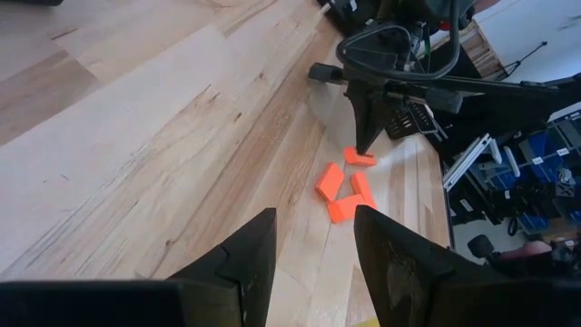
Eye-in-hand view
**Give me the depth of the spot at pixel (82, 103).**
18.1 cm or so.

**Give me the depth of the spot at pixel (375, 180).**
41.3 cm or so.

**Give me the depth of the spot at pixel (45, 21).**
18.6 cm or so.

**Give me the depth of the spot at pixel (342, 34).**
57.6 cm or so.

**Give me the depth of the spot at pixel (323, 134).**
36.7 cm or so.

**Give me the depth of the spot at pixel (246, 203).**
23.8 cm or so.

